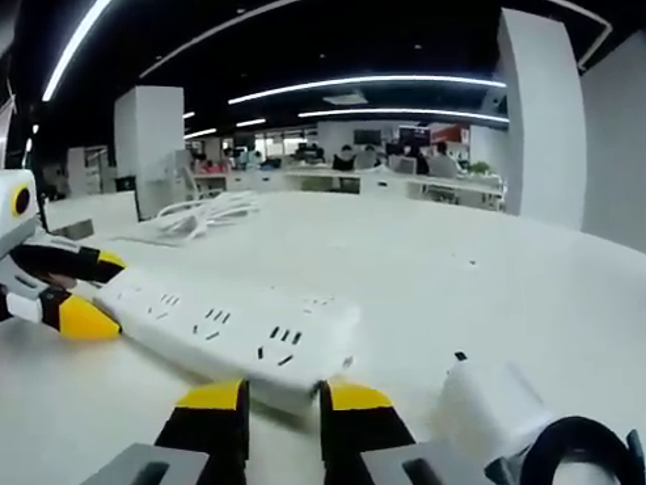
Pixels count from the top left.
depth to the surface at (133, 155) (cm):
346.9
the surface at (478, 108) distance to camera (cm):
408.5
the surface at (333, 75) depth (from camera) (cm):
420.6
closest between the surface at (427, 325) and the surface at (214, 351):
surface at (214, 351)
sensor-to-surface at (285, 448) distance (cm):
9.6
